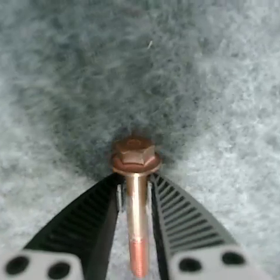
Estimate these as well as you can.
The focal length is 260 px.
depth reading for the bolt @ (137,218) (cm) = 11.8
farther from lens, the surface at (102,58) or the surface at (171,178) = surface at (171,178)
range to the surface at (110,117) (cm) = 10.9
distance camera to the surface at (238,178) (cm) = 13.4
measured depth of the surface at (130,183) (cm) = 11.2
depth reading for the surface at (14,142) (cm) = 10.3
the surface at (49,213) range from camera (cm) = 11.6
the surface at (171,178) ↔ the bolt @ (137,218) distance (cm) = 2.5
